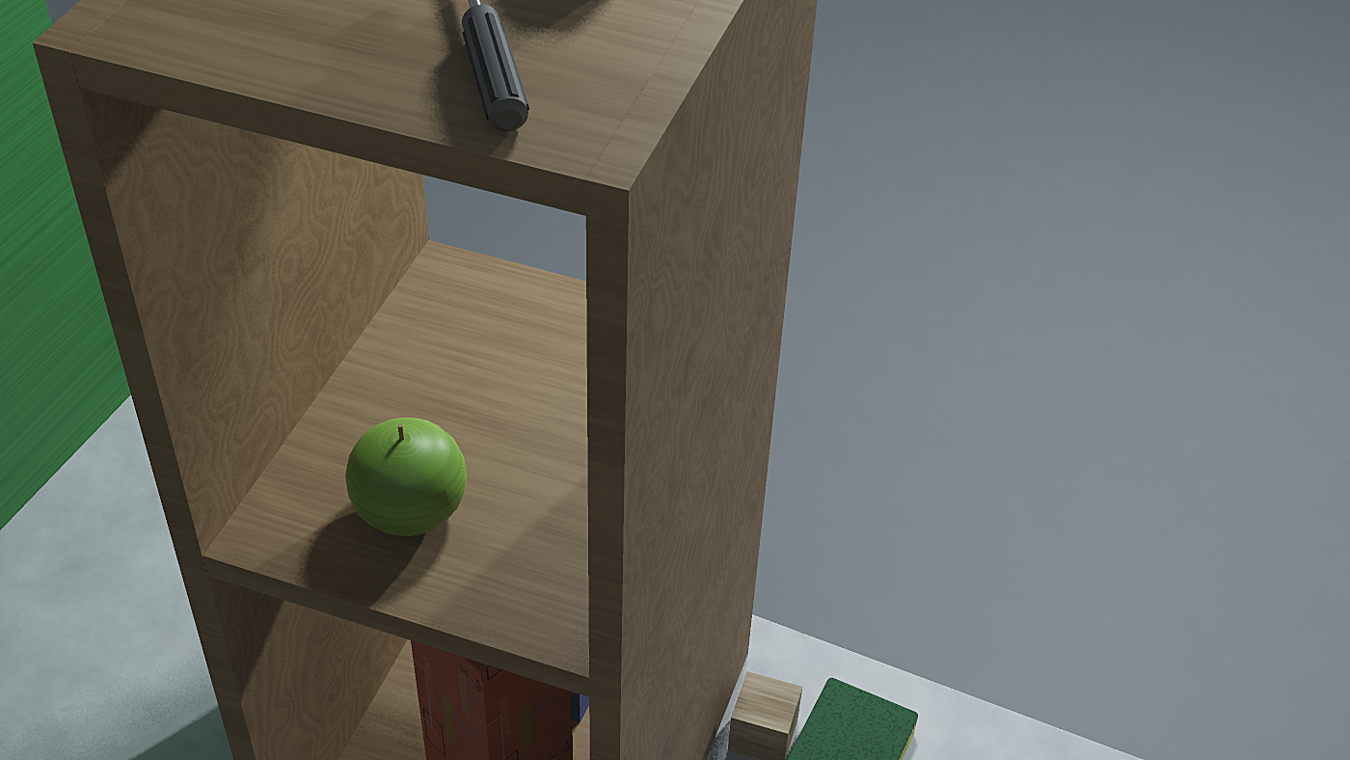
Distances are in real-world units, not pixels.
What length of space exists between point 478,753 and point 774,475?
4.973 feet

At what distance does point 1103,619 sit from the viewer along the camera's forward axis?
2352 mm

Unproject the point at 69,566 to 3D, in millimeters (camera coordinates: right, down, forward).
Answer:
(-469, 144, 1298)

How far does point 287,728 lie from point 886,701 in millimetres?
422

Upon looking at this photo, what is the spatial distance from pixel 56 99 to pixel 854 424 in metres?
2.00

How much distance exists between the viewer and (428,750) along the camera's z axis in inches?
43.40

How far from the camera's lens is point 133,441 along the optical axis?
1393 millimetres

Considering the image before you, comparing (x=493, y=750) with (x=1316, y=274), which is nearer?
(x=493, y=750)

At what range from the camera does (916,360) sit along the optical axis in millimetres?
2711

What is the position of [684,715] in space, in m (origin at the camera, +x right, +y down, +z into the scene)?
(0.006, 0.209, 1.048)

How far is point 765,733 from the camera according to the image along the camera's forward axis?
1.17 meters

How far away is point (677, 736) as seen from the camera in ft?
3.43

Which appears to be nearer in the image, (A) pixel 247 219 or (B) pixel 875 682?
(A) pixel 247 219

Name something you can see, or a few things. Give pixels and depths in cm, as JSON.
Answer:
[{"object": "block", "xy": [765, 718], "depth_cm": 117.2}]

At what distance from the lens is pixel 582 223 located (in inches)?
115.30

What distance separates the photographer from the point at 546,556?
89.6cm

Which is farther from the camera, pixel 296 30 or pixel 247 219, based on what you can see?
pixel 247 219

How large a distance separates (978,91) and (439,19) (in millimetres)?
2680
